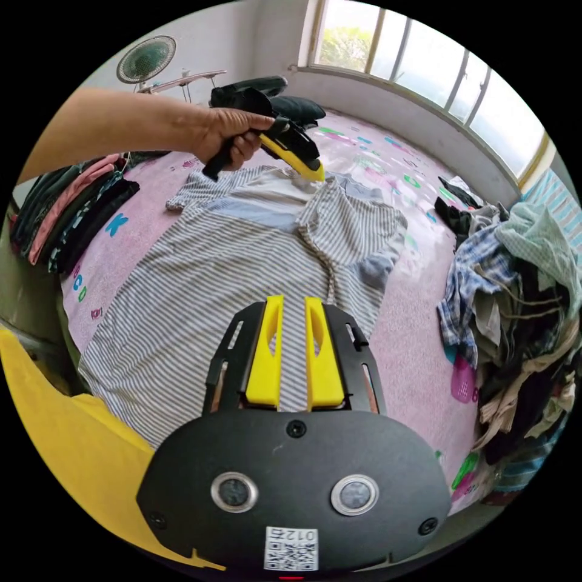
| the spot at 387,287 distance from lens | 28.7 cm |
| range the spot at 370,197 to the spot at 253,248 | 35.1 cm |
| viewer distance to the spot at 317,254 | 28.1 cm |
| camera depth of the spot at 253,248 | 27.1 cm |
| the spot at 254,362 distance from viewpoint | 7.1 cm |
